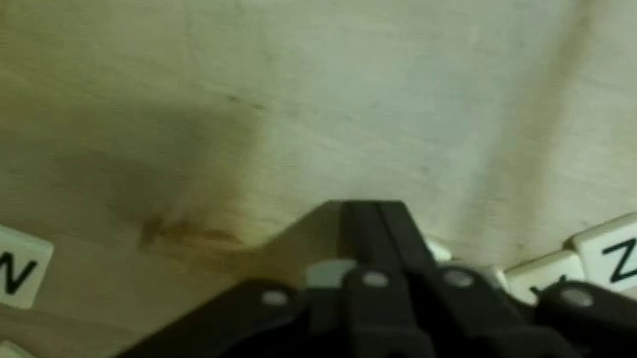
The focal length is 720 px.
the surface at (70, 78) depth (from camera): 15 cm
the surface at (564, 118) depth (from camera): 17 cm
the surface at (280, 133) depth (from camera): 16 cm
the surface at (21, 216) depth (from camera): 16 cm
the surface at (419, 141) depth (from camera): 17 cm
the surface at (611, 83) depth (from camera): 17 cm
